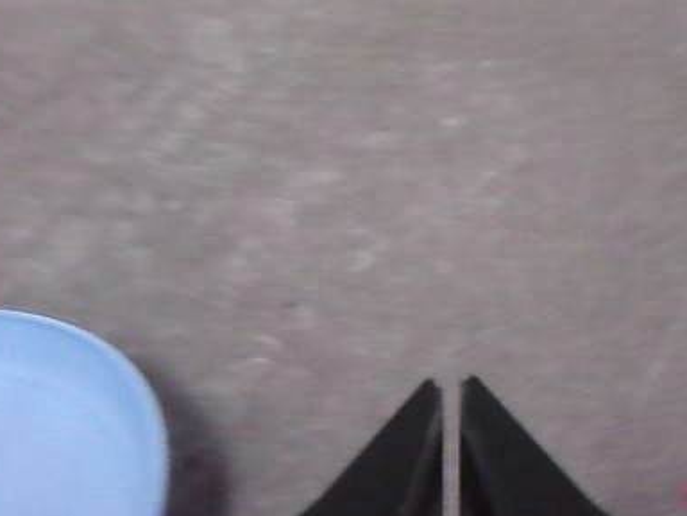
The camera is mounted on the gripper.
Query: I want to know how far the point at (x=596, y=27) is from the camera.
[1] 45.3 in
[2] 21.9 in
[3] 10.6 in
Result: [2] 21.9 in
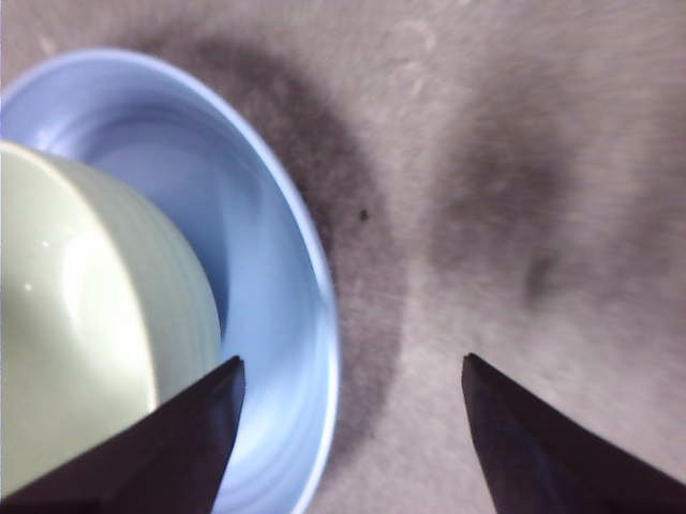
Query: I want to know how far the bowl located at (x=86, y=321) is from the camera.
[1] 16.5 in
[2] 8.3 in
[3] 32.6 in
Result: [2] 8.3 in
